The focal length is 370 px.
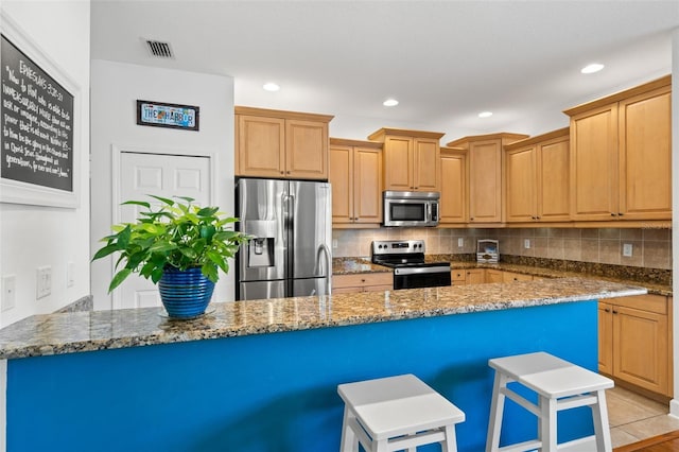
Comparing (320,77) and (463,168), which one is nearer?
(320,77)

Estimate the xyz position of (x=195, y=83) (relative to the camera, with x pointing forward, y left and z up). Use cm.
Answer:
(320, 125, 124)

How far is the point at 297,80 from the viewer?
3.33 metres

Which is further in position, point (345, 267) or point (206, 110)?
point (345, 267)

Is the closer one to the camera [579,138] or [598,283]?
[598,283]

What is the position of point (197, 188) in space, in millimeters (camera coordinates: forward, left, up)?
(3184, 1222, 325)

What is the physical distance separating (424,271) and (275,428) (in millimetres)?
2815

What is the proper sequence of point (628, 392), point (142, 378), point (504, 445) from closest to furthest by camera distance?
1. point (142, 378)
2. point (504, 445)
3. point (628, 392)

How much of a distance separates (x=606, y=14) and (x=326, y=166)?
2356mm

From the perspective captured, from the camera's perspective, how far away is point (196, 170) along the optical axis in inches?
126

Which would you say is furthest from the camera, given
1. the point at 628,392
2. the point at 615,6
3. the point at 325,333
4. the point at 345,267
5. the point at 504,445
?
the point at 345,267

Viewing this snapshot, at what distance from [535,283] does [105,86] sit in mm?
3418

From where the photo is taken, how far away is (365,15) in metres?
2.32

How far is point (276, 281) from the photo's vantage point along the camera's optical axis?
3197mm

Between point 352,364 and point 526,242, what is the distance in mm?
3794

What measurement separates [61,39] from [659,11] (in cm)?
328

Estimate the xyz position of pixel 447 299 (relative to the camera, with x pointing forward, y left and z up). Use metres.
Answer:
(1.60, -0.47, -0.32)

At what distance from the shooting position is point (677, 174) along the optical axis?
8.07 feet

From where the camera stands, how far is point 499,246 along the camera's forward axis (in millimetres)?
4930

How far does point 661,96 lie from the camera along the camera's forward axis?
273cm

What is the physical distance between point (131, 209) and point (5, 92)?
197 centimetres

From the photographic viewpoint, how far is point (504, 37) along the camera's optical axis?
2602 mm

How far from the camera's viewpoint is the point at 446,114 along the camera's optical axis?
438cm
